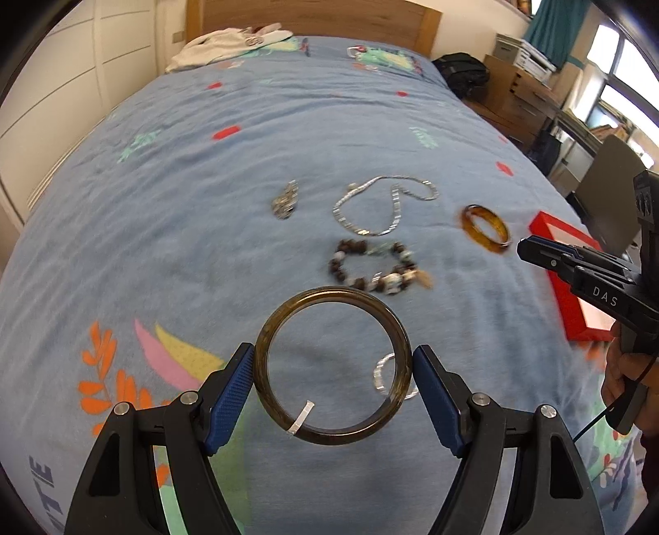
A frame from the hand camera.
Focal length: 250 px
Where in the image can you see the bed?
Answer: (x=288, y=136)
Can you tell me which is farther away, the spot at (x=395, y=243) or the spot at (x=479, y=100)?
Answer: spot at (x=479, y=100)
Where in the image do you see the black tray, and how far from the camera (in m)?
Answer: No black tray in view.
